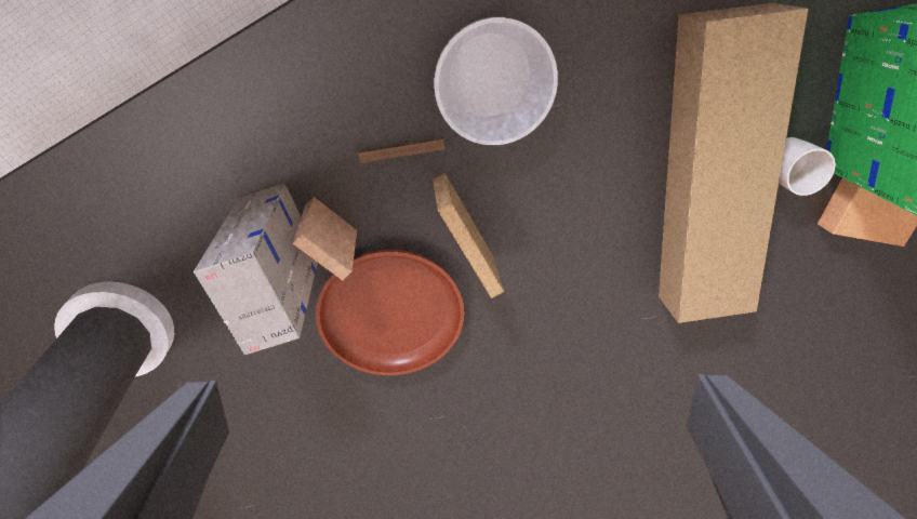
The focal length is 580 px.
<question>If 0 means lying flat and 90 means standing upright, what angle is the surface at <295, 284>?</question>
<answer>90°.</answer>
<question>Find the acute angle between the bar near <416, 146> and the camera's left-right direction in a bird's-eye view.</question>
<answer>8°.</answer>
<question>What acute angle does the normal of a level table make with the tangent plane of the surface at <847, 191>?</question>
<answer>0°.</answer>
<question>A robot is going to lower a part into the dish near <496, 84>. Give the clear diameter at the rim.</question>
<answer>8.3 cm.</answer>
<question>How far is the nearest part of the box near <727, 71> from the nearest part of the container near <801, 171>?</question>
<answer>1.3 cm.</answer>
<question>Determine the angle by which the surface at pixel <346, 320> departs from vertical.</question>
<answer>90°.</answer>
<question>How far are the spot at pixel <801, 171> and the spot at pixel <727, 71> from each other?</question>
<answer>14.9 cm.</answer>
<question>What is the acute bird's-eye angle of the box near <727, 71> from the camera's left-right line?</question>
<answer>84°.</answer>
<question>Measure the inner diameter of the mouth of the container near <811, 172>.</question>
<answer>3.7 cm.</answer>
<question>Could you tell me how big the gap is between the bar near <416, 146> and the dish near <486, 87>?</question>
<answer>2.0 cm.</answer>
